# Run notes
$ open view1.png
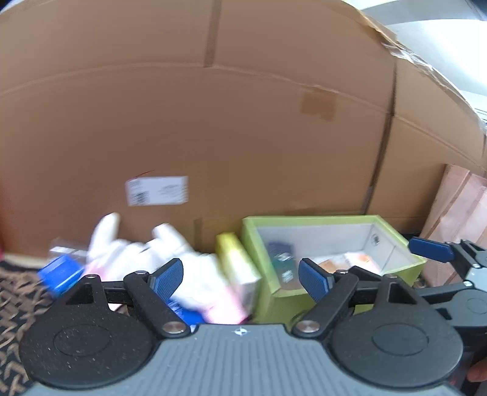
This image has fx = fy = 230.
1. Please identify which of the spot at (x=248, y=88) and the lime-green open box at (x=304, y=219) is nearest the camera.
the spot at (x=248, y=88)
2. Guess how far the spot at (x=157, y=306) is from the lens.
6.9 cm
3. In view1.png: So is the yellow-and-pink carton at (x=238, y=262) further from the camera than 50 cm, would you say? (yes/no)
no
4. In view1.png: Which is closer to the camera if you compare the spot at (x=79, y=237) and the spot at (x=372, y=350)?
the spot at (x=372, y=350)
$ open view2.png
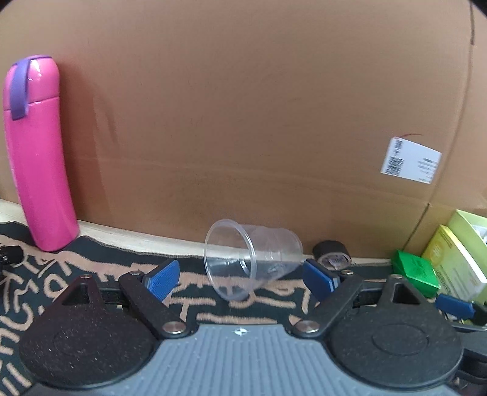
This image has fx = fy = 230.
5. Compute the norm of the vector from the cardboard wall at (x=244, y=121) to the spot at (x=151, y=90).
9.4 cm
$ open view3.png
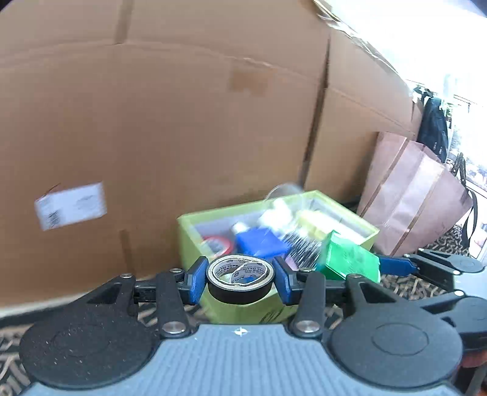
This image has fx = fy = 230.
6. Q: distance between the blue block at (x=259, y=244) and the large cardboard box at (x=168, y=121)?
19.3 cm
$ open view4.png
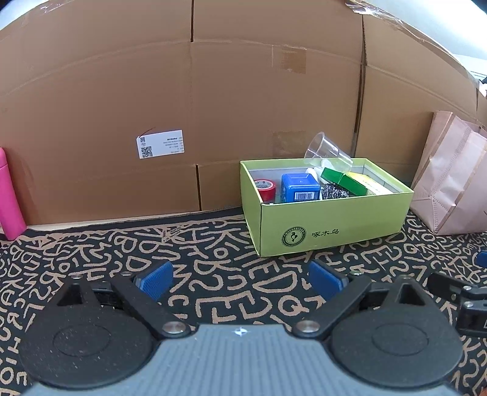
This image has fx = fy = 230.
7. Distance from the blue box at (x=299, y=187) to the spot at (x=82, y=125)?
38.7 cm
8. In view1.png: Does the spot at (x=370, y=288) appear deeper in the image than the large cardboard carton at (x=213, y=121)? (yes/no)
no
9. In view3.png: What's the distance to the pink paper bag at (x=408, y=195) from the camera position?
41.6 cm
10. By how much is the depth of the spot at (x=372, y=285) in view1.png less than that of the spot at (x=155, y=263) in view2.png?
12.4 cm
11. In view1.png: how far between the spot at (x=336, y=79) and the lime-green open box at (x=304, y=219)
23.6 cm
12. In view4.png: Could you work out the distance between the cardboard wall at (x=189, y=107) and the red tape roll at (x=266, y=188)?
18.9 cm
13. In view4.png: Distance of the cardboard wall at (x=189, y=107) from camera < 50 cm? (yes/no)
yes
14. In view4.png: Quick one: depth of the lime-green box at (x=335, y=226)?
30.8 cm
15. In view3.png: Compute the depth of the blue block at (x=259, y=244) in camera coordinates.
30.2 cm
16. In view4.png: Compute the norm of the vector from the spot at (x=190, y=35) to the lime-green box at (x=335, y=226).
37.0 cm
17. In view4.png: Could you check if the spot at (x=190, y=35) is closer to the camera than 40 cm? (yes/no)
yes
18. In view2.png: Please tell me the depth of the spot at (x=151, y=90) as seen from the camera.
17.5 cm
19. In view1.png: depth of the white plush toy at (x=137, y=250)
28.4 cm
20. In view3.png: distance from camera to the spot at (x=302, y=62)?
26.6 cm
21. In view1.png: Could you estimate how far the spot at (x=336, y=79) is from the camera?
28.7 cm
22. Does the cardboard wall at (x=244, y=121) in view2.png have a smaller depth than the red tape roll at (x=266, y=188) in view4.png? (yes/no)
yes
